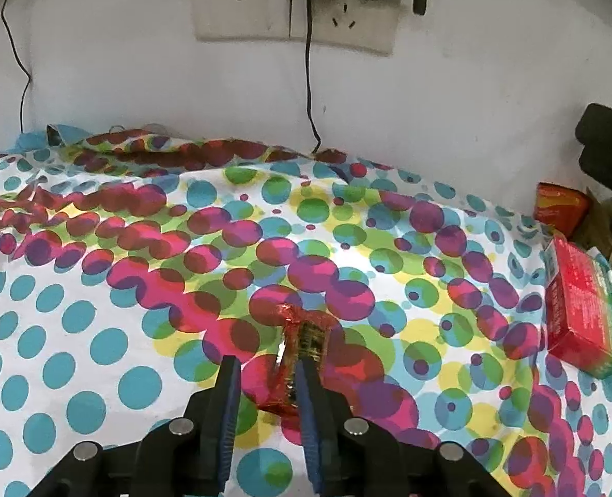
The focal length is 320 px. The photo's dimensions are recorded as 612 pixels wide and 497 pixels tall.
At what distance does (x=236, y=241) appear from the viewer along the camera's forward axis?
0.707ft

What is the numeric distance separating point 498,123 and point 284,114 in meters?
0.204

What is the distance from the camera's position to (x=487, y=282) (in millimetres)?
212

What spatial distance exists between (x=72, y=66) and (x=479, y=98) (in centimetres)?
42.4

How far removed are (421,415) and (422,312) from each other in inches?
2.59

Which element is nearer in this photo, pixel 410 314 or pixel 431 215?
pixel 410 314

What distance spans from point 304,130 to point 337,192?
0.313ft

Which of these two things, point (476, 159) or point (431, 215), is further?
point (476, 159)

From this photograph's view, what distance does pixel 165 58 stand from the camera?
0.250 m

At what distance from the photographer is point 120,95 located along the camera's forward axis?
279 mm

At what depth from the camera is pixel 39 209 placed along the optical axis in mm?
210

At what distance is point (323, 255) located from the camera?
8.39 inches

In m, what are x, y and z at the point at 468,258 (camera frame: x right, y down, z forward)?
(0.127, 0.005, 0.226)

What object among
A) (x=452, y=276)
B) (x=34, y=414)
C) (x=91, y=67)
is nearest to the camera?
(x=34, y=414)

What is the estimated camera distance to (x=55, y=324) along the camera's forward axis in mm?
151

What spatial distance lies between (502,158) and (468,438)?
25.6 centimetres

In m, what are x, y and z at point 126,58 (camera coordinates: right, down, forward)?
(-0.174, -0.205, 0.249)

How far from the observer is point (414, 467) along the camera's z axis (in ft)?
0.197

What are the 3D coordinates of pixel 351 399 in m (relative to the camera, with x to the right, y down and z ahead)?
(0.024, 0.074, 0.145)

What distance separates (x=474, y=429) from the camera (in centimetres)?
13.4

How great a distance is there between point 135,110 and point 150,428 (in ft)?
1.033

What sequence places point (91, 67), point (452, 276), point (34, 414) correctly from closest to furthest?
1. point (34, 414)
2. point (452, 276)
3. point (91, 67)

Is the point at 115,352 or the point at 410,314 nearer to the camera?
the point at 115,352
